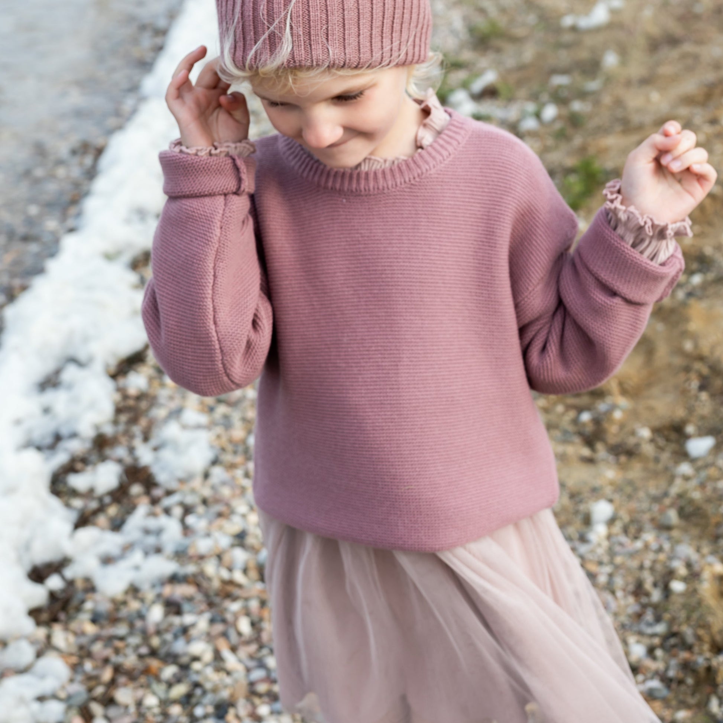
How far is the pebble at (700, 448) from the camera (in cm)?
339.6
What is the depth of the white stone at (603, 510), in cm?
328.3
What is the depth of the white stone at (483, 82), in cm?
620.3
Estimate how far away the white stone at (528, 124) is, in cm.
559.8
